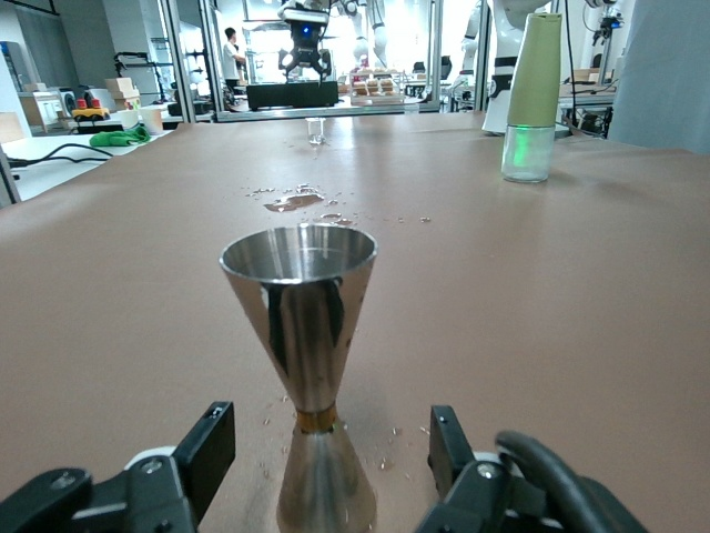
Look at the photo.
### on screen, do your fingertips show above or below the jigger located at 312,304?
below

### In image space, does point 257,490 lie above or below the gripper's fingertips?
below

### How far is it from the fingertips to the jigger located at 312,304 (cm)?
approx. 7.2 cm

